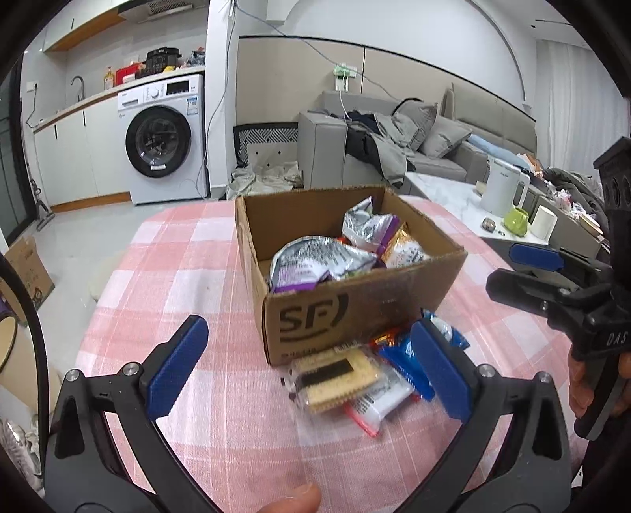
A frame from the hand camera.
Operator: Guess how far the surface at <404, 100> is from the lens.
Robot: 2.20 metres.
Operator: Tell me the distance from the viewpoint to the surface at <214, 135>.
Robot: 1.84 metres.
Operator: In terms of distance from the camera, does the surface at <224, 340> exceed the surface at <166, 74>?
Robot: No.
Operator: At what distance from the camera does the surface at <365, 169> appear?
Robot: 1.85 metres.
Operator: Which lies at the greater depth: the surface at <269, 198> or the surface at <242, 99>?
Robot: The surface at <242, 99>.
